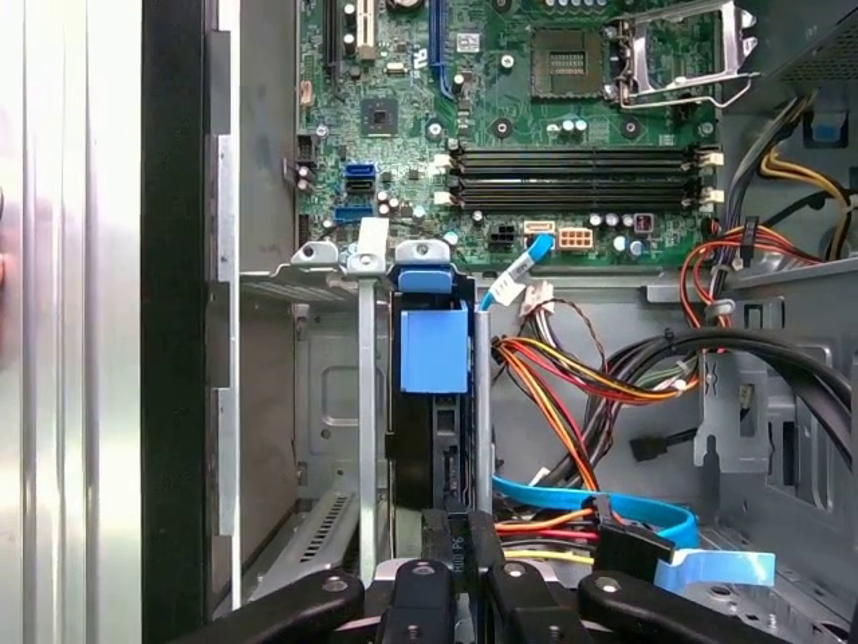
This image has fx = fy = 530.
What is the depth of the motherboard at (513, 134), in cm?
30.6
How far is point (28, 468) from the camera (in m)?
0.328
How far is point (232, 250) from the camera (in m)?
0.159
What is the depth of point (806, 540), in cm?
23.6
